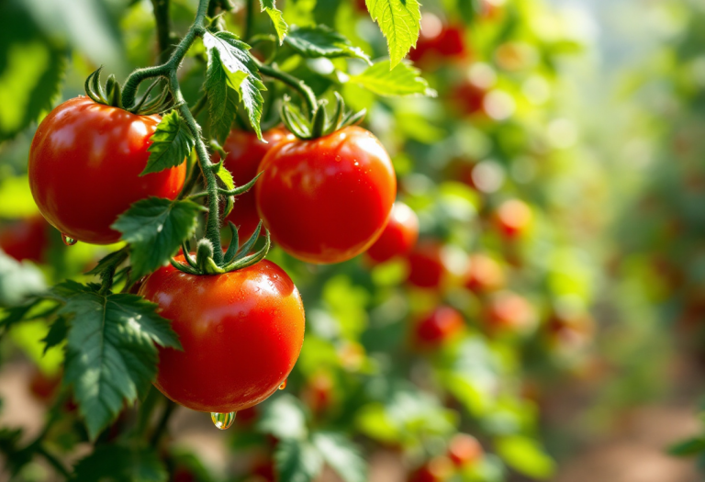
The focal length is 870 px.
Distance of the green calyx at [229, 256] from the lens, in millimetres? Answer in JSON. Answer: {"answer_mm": 368}
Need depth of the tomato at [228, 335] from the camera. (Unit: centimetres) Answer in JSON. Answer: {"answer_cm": 34.9}
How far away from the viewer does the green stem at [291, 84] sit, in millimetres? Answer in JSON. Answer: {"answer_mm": 408}
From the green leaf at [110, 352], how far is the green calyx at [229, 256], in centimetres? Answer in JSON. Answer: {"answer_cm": 6.9}
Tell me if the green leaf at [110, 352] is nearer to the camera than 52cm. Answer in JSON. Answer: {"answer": true}
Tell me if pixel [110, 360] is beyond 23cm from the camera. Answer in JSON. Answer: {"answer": true}
